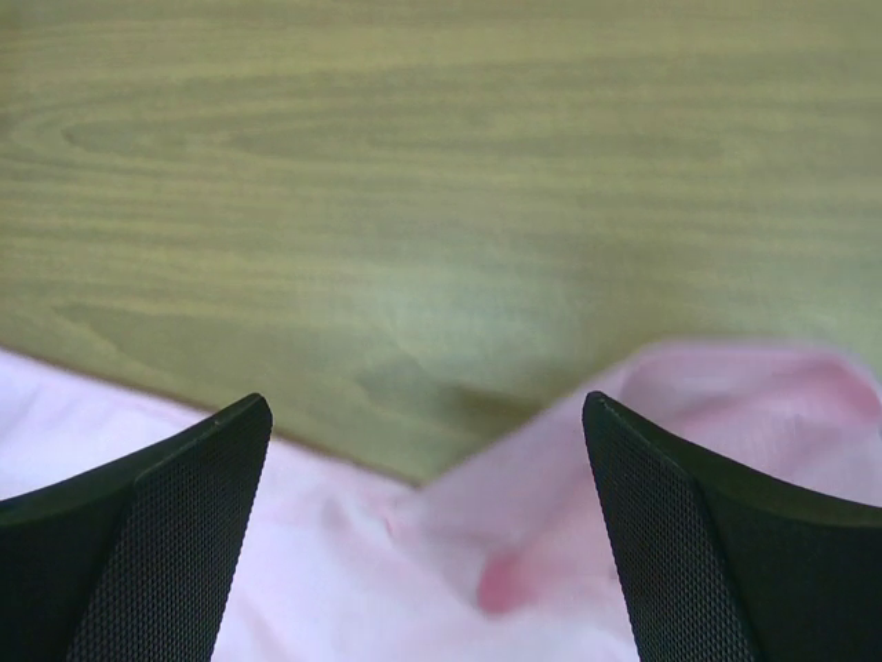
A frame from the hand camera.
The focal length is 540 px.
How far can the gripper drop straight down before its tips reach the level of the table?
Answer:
57 mm
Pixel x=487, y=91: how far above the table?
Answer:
0 mm
